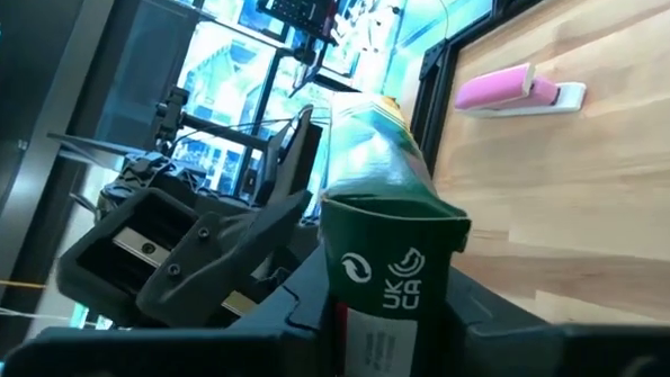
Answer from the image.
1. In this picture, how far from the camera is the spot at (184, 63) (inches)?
Around 121.4 inches.
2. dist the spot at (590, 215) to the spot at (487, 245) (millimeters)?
128 millimeters or so.
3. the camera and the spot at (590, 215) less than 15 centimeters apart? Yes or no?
no
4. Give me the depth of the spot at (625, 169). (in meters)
Looks like 0.319 meters.
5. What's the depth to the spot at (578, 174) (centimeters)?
Roughly 35.9 centimeters from the viewpoint.
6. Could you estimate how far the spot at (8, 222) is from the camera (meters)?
Estimated at 2.298 meters.
